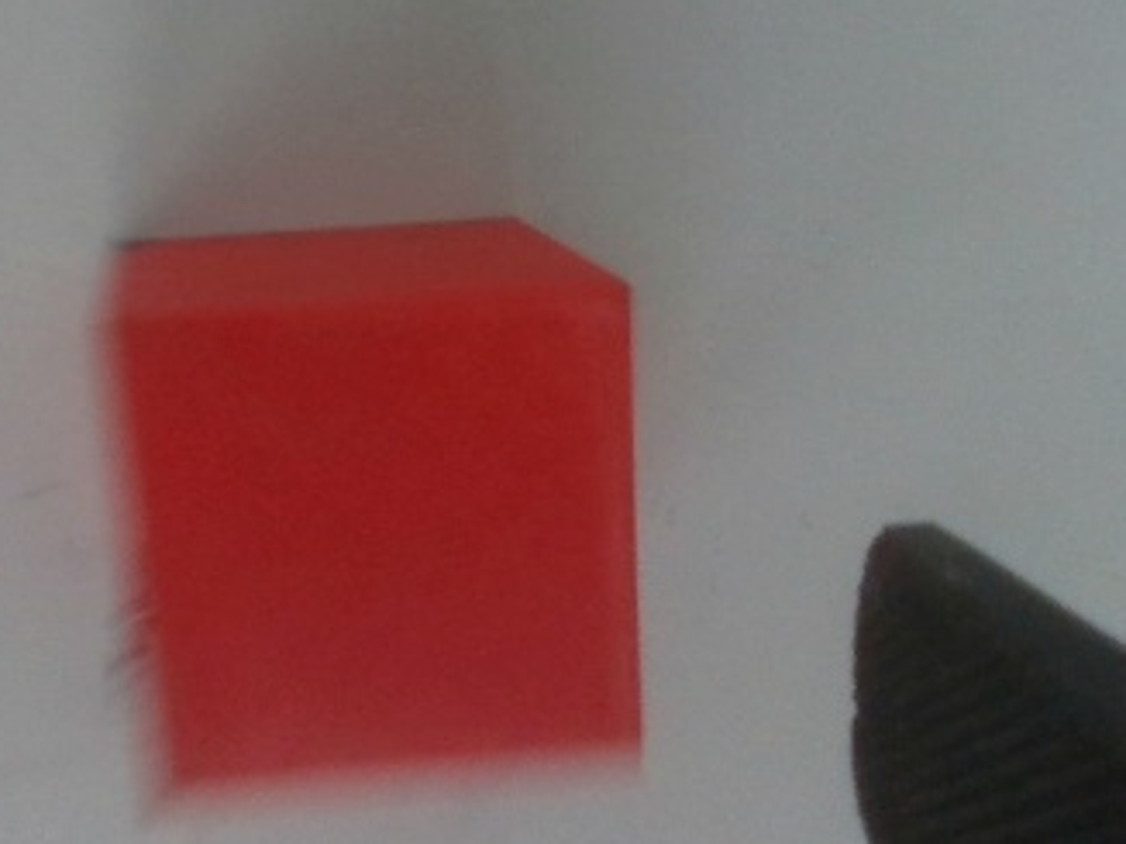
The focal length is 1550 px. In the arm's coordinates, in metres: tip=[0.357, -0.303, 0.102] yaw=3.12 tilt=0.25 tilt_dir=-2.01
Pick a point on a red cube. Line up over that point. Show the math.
Red cube: at (377, 373)
Going straight down, the gripper lands at: (347, 493)
Gap right in the image: about 0.003 m
Gap up in the image: about 0.012 m
Image right, in the arm's axes = (cos(yaw), sin(yaw)) = (cos(3.12), sin(3.12)) = (-1.000, 0.022)
Image up, in the arm's axes = (-sin(yaw), cos(yaw)) = (-0.022, -1.000)
Move = gap right * image right + gap up * image up = 0.003 * (-1.000, 0.022) + 0.012 * (-0.022, -1.000) = (-0.003, -0.012) m
New position = tip + move = (0.357, -0.303) + (-0.003, -0.012) = (0.354, -0.315) m
Length of the move = sqrt((-0.003)^2 + (-0.012)^2) = 0.012 m
Lined up to begin with (within 0.02 m)? 0.012 < 0.02, so yes
